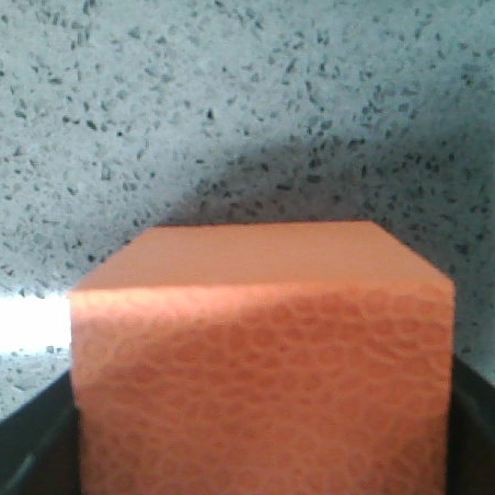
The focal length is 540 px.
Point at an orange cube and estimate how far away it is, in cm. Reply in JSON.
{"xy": [254, 358], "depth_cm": 8.3}
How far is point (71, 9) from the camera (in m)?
0.14
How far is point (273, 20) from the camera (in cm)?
13.7
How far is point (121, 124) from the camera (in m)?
0.14
